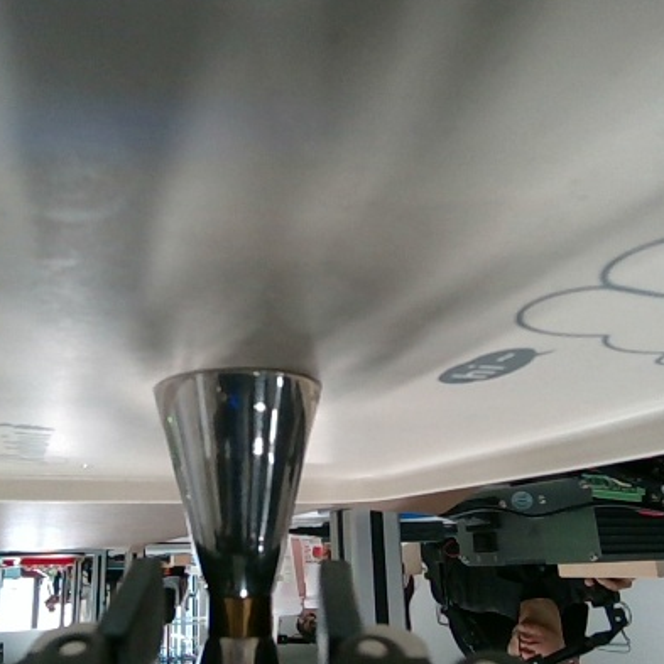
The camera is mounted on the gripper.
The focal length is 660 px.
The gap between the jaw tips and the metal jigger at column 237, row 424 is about 0.057 m.
